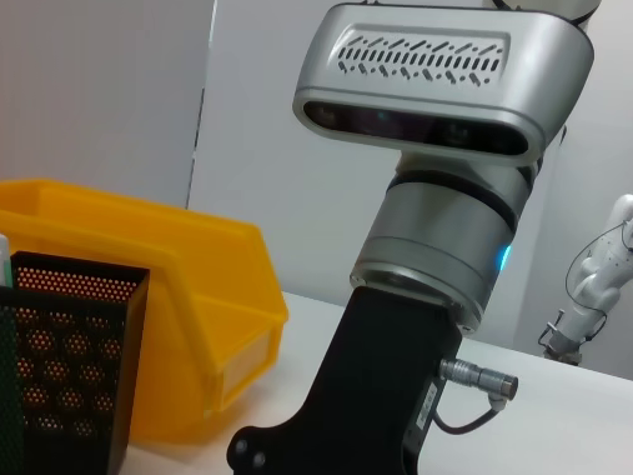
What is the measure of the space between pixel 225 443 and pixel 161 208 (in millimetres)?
183

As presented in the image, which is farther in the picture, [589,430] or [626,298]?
[626,298]

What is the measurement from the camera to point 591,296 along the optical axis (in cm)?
191.0

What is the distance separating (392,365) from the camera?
0.270 m

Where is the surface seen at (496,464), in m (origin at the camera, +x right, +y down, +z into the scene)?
(0.119, 0.150, 0.508)

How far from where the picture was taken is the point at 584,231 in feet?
8.084

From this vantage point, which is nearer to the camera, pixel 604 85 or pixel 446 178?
pixel 446 178

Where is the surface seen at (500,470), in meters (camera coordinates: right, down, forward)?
(0.119, 0.152, 0.500)

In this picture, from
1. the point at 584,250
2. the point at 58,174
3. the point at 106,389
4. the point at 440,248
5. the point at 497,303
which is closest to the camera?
the point at 440,248

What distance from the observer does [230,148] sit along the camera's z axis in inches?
34.98

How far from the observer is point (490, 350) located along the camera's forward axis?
2.515ft

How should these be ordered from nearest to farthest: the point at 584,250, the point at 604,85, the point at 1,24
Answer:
the point at 1,24, the point at 584,250, the point at 604,85

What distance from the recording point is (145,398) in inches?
17.30

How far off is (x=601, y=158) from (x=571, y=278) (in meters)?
0.545

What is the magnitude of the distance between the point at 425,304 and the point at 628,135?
2.337 metres

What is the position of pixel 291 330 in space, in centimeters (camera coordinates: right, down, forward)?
(-2.4, 8.9, 71.9)

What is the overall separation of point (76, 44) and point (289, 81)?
0.902 ft

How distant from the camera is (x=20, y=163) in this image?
61.0cm

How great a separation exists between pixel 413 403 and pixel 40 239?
0.267 meters

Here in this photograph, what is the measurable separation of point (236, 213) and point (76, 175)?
0.243 metres

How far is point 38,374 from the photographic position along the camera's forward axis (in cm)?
34.8

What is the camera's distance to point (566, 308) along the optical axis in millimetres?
2033
